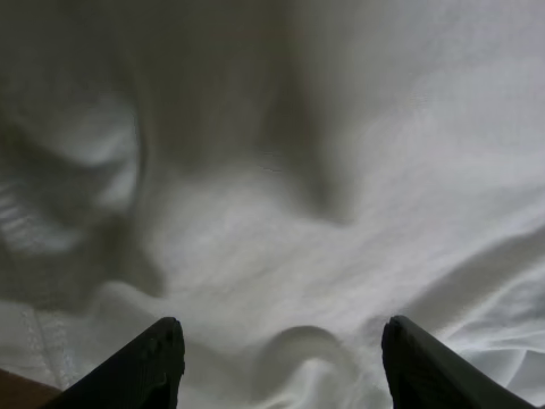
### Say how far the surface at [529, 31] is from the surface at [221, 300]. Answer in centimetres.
11.4 cm

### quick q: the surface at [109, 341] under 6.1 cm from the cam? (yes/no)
no

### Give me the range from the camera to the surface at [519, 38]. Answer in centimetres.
8.9 cm

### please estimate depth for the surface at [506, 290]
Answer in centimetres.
14.9 cm

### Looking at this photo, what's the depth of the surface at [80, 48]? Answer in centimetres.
7.3 cm

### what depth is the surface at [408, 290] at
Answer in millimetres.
137 mm

